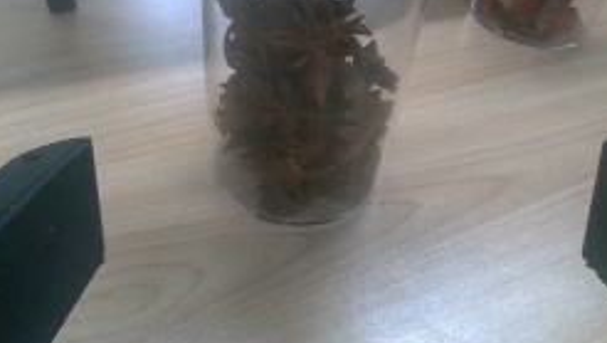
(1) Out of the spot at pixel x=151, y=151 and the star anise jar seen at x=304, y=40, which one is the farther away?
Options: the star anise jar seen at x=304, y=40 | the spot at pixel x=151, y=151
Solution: the spot at pixel x=151, y=151
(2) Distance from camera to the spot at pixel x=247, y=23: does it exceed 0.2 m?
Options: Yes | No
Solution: No
